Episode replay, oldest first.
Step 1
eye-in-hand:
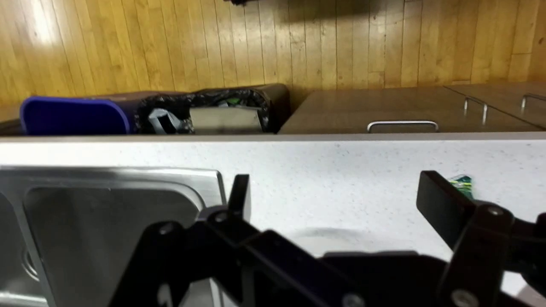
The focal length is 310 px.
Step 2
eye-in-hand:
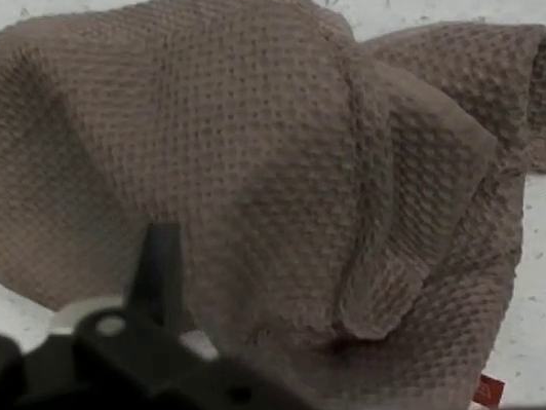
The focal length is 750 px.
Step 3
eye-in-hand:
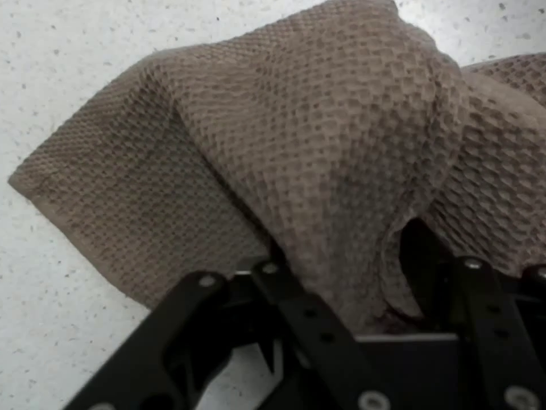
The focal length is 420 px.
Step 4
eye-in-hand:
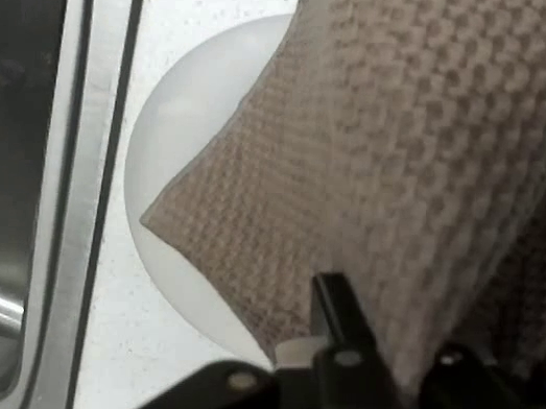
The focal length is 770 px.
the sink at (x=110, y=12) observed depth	479 mm
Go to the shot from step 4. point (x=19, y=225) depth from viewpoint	658 mm
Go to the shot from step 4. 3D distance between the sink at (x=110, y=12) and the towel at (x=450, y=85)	381 mm
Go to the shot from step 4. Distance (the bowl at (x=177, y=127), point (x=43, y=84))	223 mm
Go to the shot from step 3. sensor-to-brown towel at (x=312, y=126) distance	126 mm
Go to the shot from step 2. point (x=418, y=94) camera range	251 mm
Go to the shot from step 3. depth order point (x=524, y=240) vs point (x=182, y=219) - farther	point (x=182, y=219)
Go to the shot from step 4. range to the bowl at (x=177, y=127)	423 mm
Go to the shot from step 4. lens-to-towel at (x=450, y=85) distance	137 mm
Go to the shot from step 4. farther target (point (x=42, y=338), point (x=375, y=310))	point (x=42, y=338)
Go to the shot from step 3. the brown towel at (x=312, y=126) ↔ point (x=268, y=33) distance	69 mm
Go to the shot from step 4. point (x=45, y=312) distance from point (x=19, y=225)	135 mm
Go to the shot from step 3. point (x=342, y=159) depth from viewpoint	122 mm
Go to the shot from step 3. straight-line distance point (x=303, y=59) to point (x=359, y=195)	50 mm
